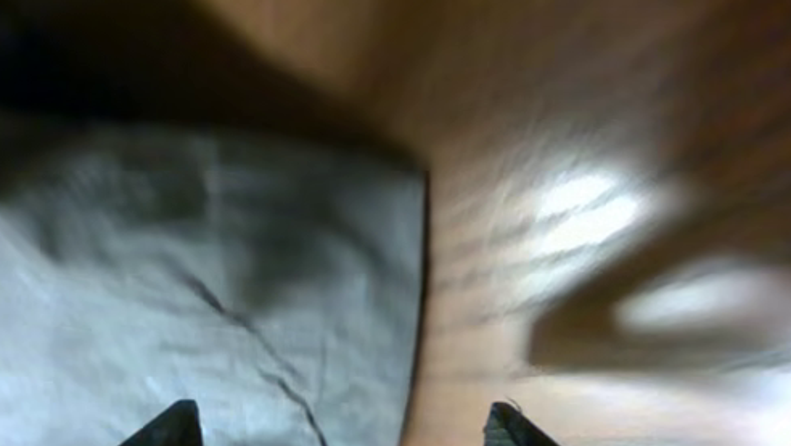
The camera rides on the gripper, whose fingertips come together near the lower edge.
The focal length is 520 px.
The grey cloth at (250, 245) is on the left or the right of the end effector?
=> Left.
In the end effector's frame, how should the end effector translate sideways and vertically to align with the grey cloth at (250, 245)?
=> 2.0 centimetres to the left, then 2.6 centimetres up.
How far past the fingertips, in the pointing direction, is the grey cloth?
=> 2.9 centimetres.
